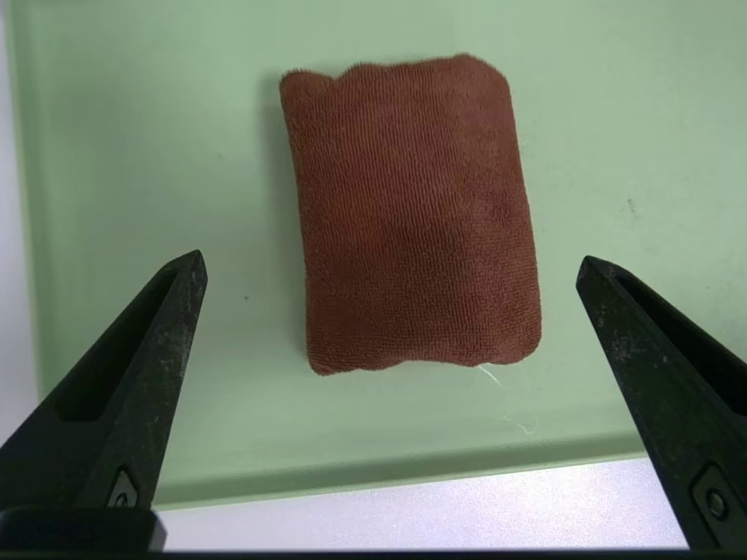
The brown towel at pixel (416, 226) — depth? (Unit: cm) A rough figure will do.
17

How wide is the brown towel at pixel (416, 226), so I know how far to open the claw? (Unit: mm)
86

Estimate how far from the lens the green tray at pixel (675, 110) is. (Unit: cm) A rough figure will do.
23

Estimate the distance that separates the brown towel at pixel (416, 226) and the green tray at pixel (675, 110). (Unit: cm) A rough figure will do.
16

